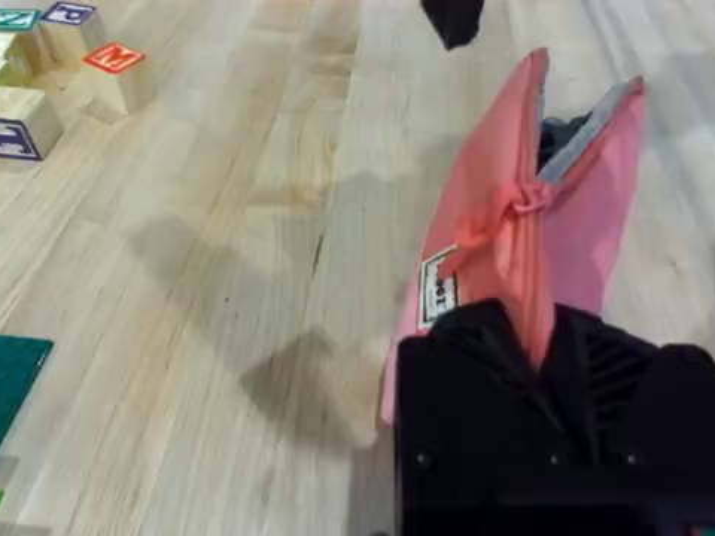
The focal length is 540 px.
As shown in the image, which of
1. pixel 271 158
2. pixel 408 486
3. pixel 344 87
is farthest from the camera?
pixel 344 87

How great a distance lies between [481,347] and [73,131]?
31.2cm

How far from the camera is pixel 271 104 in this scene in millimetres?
391

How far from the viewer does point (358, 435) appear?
237mm

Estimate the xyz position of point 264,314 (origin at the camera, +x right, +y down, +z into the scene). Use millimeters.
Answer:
(-46, 24, 275)

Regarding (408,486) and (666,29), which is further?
(666,29)

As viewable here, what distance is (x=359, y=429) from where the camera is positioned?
23.9 cm

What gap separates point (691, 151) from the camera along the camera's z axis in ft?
1.283

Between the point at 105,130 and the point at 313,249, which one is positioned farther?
the point at 105,130

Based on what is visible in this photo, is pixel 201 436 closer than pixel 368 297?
Yes

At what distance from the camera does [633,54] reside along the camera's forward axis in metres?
0.478

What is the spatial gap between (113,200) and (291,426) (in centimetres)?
17.5

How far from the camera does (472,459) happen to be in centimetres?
12.2

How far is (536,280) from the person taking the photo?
0.584 feet

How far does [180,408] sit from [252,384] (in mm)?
32

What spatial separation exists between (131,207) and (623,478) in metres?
0.289

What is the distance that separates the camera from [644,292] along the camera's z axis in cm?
30.0

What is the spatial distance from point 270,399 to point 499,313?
119mm

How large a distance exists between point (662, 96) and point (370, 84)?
0.242 m

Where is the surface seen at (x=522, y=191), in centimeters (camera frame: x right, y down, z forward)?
(5.7, -2.7, 18.7)

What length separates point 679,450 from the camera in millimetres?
123

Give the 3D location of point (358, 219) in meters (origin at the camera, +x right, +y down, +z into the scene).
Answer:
(0.001, -0.029, 0.322)

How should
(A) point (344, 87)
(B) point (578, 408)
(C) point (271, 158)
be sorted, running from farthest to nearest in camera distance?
(A) point (344, 87), (C) point (271, 158), (B) point (578, 408)
